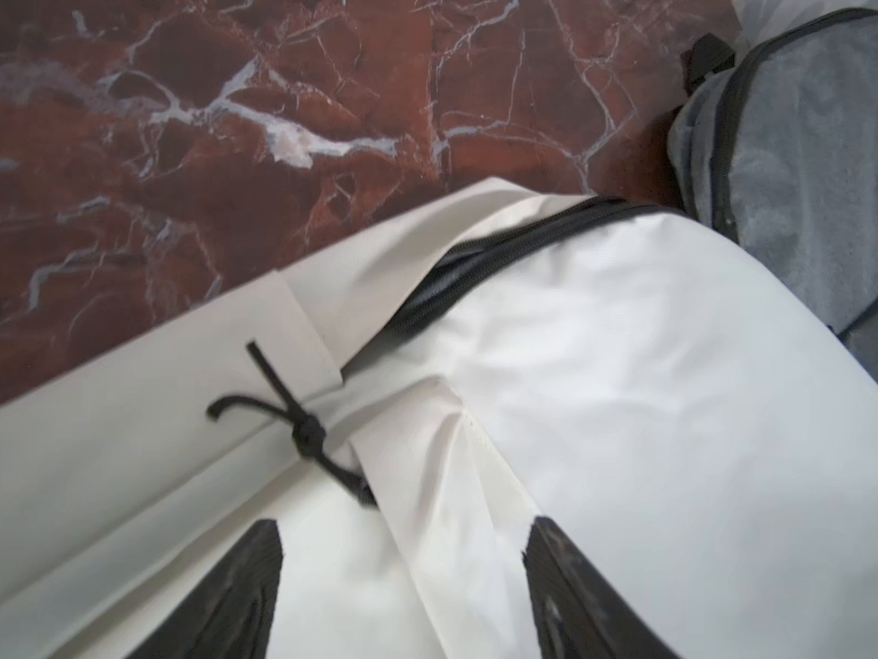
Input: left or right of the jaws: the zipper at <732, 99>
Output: right
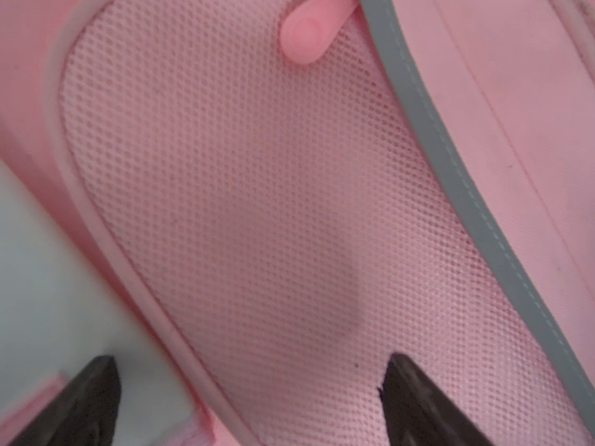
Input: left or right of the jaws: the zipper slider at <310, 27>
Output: right
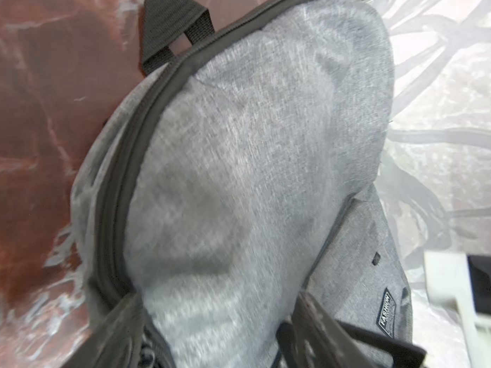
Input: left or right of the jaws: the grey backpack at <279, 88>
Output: right
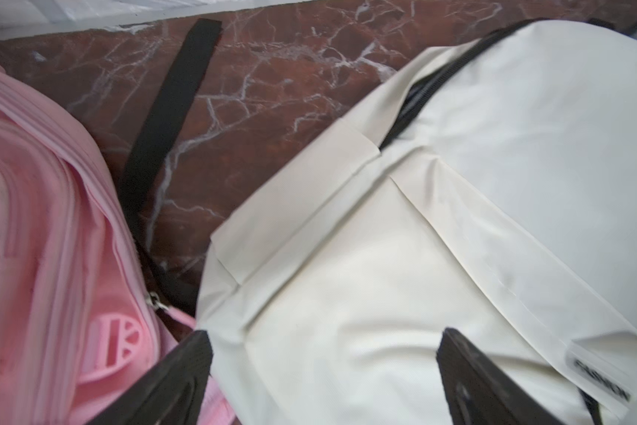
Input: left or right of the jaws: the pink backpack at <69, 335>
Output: left
